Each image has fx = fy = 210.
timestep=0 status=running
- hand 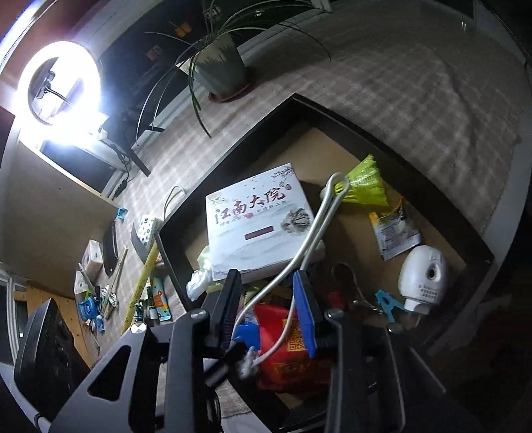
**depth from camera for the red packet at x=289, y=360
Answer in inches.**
6.8 in

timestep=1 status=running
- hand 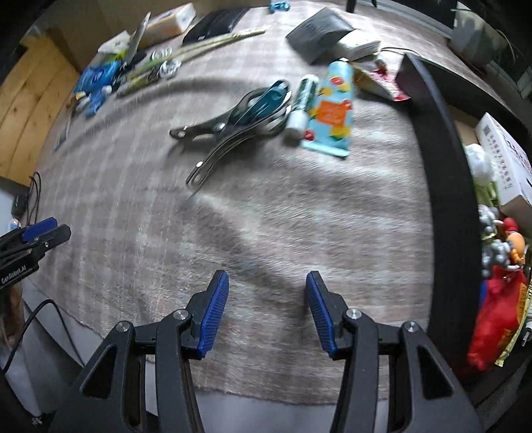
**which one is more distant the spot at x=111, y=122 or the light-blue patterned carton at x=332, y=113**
the spot at x=111, y=122

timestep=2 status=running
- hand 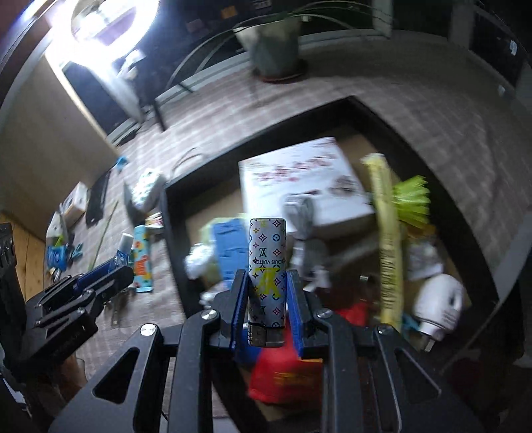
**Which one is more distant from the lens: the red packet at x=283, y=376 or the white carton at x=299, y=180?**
the white carton

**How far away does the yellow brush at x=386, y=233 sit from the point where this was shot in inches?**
7.3 in

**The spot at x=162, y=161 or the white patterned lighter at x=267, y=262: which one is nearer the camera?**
the white patterned lighter at x=267, y=262

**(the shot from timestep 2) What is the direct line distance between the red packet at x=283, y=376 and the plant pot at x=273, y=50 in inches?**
19.9 in

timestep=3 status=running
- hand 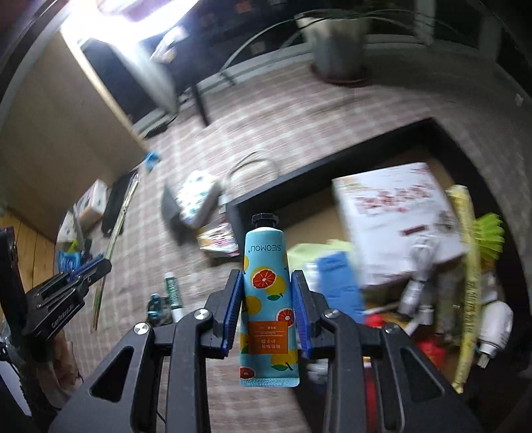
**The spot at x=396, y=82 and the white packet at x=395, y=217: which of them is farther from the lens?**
the spot at x=396, y=82

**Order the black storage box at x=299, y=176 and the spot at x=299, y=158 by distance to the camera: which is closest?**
the black storage box at x=299, y=176

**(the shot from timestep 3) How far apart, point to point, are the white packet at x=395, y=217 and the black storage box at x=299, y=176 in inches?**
4.4 in

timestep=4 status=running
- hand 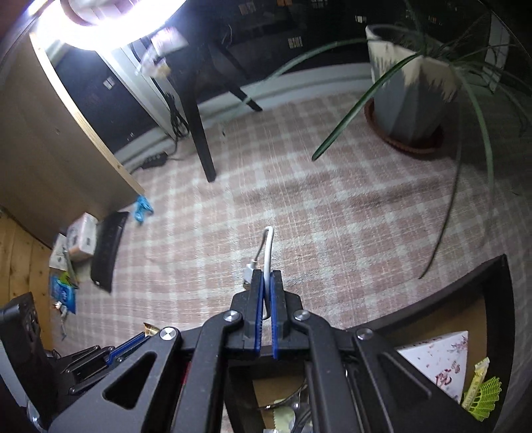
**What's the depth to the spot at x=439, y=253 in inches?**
6.9 in

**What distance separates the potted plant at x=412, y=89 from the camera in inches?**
5.6 in

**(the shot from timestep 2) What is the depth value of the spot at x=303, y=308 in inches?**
3.3 in

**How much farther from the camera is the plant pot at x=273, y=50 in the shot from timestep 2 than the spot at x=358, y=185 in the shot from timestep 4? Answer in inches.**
2.9 in

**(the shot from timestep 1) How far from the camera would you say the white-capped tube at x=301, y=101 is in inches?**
5.7 in

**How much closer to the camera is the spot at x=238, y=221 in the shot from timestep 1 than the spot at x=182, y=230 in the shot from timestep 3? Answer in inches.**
5.6 in

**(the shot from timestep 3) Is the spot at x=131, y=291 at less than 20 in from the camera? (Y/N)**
Y

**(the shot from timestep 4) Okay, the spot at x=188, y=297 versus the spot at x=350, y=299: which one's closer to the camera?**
the spot at x=350, y=299

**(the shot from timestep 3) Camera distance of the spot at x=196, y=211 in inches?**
10.0 in

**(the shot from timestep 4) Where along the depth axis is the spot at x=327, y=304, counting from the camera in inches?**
7.5 in

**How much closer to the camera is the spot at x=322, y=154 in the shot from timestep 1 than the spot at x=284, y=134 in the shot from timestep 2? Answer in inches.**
5.1 in

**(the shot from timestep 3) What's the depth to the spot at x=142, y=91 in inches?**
14.2 in

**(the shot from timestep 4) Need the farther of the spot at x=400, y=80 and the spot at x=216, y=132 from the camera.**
the spot at x=216, y=132

